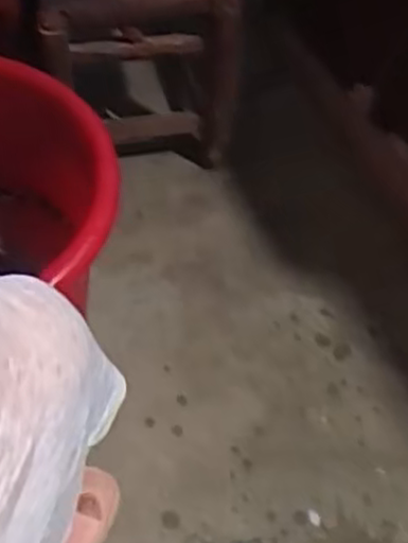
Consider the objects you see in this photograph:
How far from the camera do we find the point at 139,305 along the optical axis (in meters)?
1.018

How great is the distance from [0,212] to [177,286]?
29.4 centimetres

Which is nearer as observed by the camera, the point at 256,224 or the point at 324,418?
the point at 324,418

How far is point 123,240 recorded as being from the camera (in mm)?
1076

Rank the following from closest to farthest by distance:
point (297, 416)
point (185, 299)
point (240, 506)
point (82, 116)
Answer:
point (82, 116)
point (240, 506)
point (297, 416)
point (185, 299)

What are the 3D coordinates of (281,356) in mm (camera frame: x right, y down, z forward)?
(92, 100, 982)

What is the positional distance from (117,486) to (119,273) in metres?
0.292

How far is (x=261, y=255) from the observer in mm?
1164

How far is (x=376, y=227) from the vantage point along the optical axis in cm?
110.3

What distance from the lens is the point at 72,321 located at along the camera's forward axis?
46.4 centimetres

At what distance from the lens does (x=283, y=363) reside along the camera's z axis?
0.977 meters

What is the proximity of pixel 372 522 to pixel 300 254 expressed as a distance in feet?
1.381

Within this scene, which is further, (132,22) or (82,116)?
(132,22)

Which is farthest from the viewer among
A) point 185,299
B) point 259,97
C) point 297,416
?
point 259,97

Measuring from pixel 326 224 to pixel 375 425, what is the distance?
294 mm

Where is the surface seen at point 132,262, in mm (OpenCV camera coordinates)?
(-94, -13, 1054)

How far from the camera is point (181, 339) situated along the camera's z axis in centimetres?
98.1

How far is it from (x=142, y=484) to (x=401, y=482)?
0.901 feet

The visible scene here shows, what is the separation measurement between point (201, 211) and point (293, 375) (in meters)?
0.294

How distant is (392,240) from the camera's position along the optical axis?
3.701 feet

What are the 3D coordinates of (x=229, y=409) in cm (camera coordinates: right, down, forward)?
(2.8, 15.4, 92.6)

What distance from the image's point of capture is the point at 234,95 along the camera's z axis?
108.1 cm

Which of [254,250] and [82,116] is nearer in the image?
[82,116]
